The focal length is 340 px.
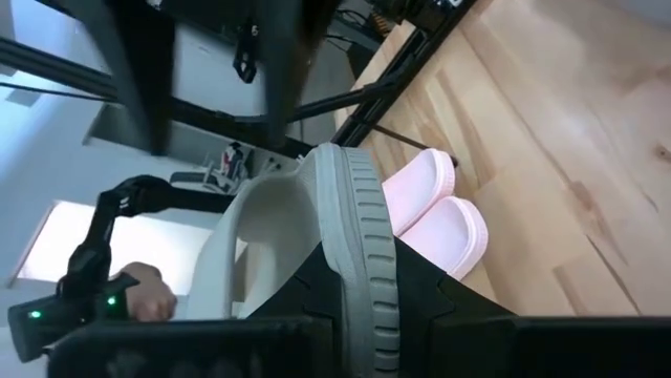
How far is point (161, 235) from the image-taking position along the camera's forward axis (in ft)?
12.045

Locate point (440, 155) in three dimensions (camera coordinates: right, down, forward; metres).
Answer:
(0.130, -0.038, 0.413)

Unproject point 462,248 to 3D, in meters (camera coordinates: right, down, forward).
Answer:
(0.133, 0.063, 0.352)

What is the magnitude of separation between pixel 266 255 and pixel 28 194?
13.548 feet

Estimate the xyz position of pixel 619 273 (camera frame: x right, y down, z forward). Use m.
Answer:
(0.244, 0.074, 0.288)

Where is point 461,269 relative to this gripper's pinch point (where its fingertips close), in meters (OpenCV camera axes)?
(0.122, 0.066, 0.243)

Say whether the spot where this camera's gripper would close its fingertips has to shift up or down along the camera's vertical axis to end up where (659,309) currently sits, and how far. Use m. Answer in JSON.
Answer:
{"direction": "down", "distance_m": 0.075}

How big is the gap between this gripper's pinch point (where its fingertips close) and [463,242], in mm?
275

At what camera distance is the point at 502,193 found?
1.340 ft

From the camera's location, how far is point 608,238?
0.986ft

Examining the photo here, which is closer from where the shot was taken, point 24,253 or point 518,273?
point 518,273

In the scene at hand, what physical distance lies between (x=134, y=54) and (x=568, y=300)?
0.384 meters

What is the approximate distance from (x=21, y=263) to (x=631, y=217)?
4074 millimetres

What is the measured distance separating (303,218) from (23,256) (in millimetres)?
3988

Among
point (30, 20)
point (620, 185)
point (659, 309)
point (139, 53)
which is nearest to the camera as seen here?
point (139, 53)

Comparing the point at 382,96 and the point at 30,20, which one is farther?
the point at 30,20

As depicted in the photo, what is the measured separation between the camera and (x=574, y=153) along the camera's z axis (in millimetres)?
346

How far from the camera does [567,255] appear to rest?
0.327m

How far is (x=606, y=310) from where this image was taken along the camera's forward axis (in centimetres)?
28.9

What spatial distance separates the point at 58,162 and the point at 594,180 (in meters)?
4.329

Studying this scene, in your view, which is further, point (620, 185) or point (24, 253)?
point (24, 253)

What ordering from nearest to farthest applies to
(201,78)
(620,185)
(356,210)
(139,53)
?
(356,210)
(139,53)
(620,185)
(201,78)

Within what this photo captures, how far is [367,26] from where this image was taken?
67.92 inches

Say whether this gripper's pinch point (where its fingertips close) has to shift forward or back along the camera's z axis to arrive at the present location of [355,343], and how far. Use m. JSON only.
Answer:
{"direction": "back", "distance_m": 0.034}

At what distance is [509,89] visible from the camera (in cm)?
43.8

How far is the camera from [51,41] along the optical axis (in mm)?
3455

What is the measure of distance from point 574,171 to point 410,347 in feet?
1.170
